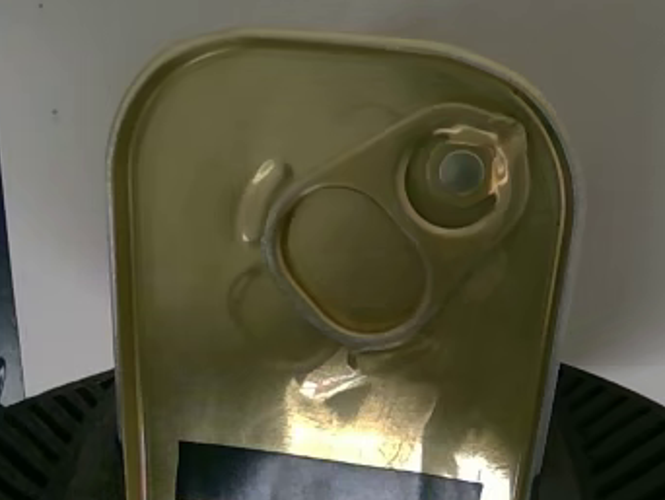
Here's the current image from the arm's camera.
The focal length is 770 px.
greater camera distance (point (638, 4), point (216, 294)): point (638, 4)
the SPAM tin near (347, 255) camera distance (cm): 9.5
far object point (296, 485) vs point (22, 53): point (22, 53)
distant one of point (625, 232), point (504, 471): point (625, 232)
